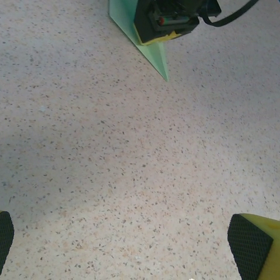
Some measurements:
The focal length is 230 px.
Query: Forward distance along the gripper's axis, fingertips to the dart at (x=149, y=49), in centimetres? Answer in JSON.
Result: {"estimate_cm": 31.7}
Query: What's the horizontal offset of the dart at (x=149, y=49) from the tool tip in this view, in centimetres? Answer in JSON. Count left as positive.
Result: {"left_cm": -4.4}
